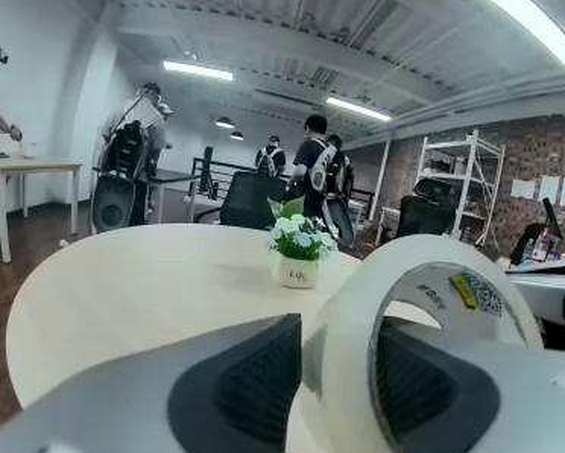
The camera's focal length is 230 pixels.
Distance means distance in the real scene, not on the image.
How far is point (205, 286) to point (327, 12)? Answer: About 302.1 cm.
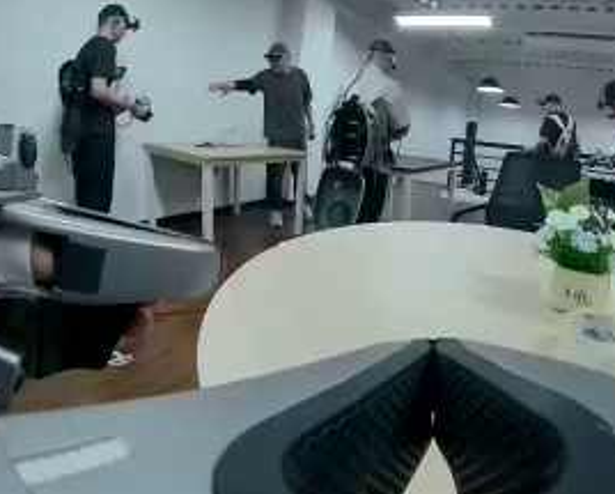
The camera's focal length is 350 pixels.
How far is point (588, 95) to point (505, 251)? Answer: About 483.7 cm.
